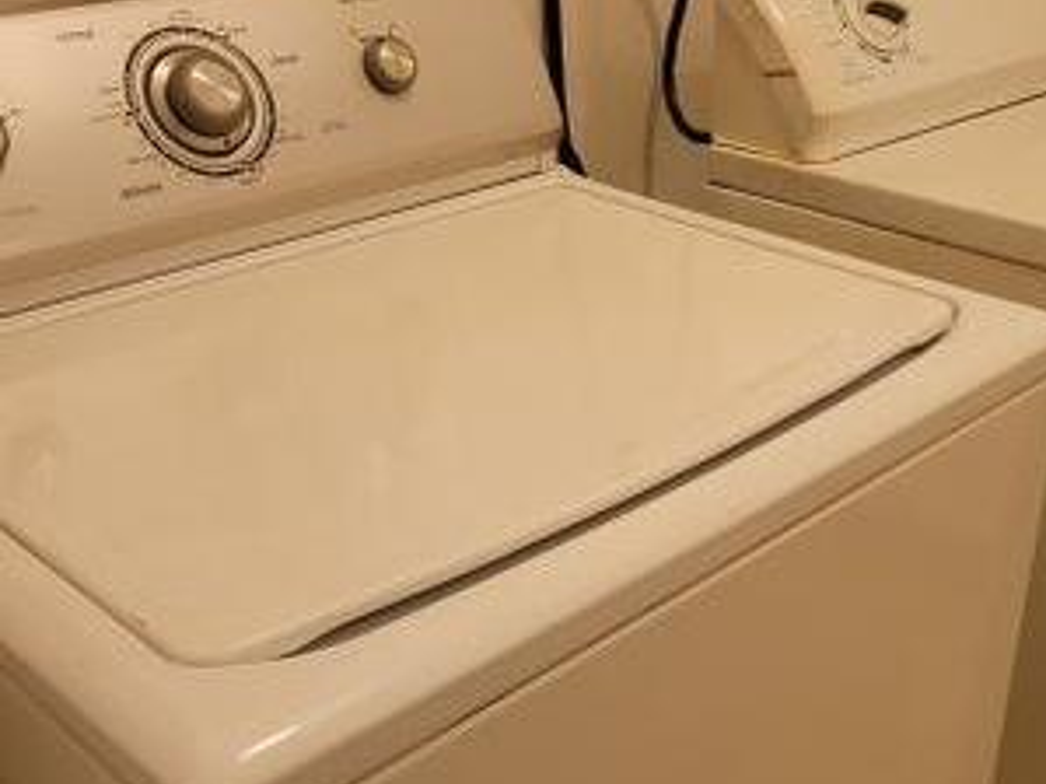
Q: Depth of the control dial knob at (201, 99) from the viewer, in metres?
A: 1.452 m.
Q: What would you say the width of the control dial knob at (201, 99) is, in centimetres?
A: 9.9 cm.
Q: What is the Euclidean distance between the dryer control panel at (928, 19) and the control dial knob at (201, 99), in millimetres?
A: 781 mm.
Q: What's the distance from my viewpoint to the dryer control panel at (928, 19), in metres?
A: 1.873 m.
